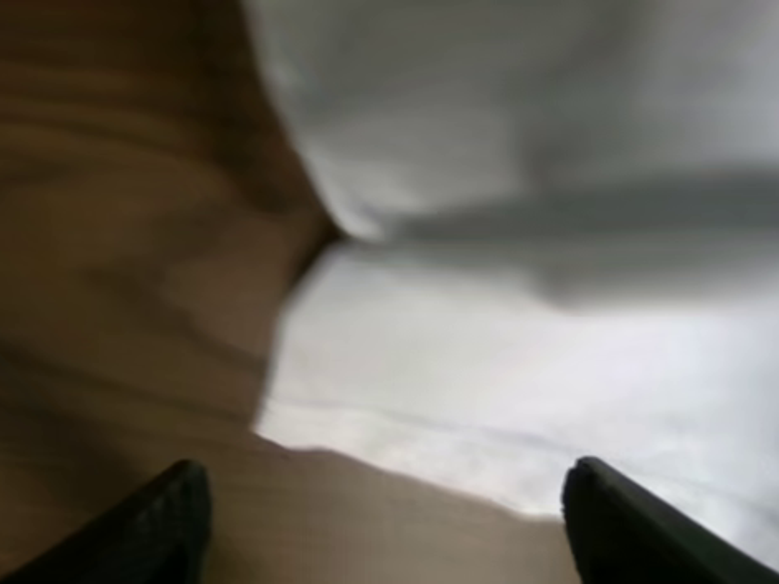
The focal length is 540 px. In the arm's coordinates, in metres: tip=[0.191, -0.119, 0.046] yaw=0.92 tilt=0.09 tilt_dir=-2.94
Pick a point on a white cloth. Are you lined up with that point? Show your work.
White cloth: pixel (609, 170)
Where the gripper would land: (399, 338)
Offset right in the image ≈ 0.049 m
Offset up in the image ≈ 0.048 m
Image right, in the arm's axes = (cos(yaw), sin(yaw)) = (cos(0.92), sin(0.92)) = (0.606, 0.796)
Image up, in the arm's axes = (-sin(yaw), cos(yaw)) = (-0.796, 0.606)
Move = offset right × image right + offset up × image up = 0.049 × (0.606, 0.796) + 0.048 × (-0.796, 0.606) = (-0.009, 0.068) m
New position = tip + move = (0.191, -0.119) + (-0.009, 0.068) = (0.182, -0.051) m
Length of the move = √((-0.009)² + 0.068²) = 0.069 m
Lined up (within 0.02 m)? 0.069 ≥ 0.02, so no
